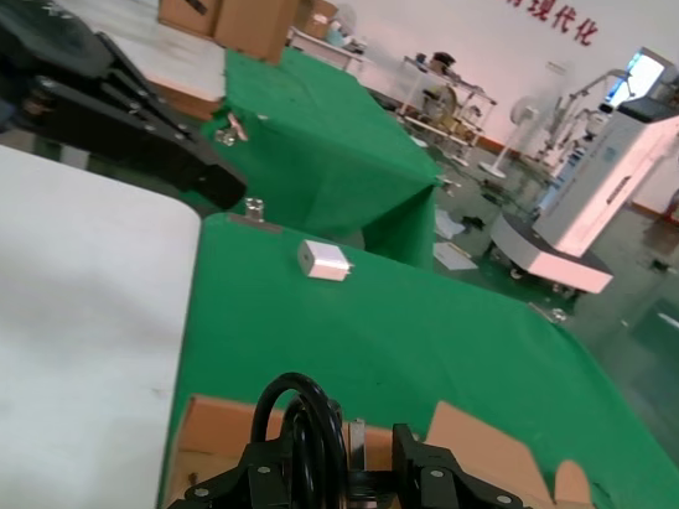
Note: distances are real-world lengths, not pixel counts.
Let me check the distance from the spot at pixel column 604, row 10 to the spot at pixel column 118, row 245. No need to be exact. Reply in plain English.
The estimated distance from the spot at pixel column 118, row 245 to the spot at pixel column 604, row 10 is 671cm.
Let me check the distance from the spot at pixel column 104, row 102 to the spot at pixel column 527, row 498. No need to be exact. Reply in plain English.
The estimated distance from the spot at pixel column 527, row 498 to the spot at pixel column 104, row 102 is 43cm.
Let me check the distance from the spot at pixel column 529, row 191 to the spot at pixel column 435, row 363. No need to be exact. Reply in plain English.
The estimated distance from the spot at pixel column 435, row 363 to the spot at pixel column 529, row 191 is 533cm.
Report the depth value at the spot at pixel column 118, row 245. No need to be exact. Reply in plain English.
The spot at pixel column 118, row 245 has a depth from the camera of 49cm.
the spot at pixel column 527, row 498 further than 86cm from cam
no
